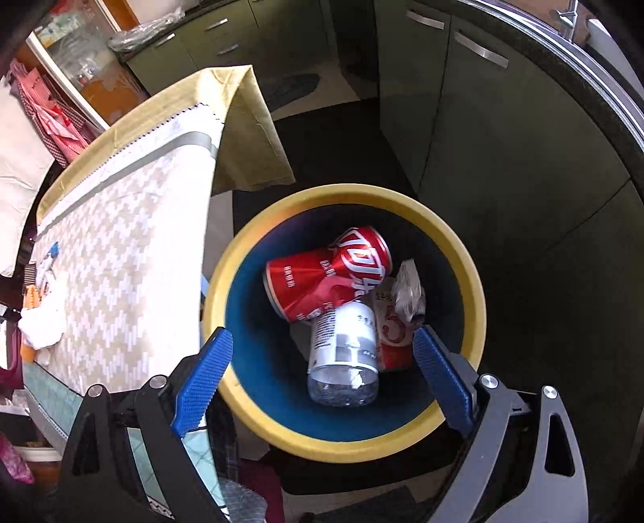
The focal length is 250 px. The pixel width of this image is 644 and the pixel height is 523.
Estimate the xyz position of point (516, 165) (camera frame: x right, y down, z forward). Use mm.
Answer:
(314, -160, 281)

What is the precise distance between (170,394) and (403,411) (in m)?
0.178

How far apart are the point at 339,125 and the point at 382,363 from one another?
115.8 cm

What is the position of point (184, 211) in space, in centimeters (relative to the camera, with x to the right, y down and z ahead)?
(-12.2, -4.9, 19.5)

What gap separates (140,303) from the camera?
0.525 ft

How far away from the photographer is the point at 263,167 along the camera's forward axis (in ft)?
1.569

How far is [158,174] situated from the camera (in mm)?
207

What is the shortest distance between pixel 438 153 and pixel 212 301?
24.39 inches

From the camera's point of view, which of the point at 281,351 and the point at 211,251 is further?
the point at 211,251

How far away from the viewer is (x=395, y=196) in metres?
0.200

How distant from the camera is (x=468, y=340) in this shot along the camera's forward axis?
15.5cm

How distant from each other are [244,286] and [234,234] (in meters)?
0.846

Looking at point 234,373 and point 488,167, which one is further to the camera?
point 488,167

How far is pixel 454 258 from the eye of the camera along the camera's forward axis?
178mm

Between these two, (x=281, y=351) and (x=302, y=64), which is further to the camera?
(x=302, y=64)

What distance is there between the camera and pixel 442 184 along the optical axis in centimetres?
58.5

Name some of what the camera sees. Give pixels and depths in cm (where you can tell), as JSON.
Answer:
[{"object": "clear plastic bottle", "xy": [344, 354]}, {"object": "red-and-white carton", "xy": [393, 338], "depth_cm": 24.8}, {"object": "crushed red can", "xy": [326, 278], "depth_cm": 20.4}, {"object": "yellow-rimmed trash bin", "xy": [461, 267], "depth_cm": 17.2}]

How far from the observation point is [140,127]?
252 mm
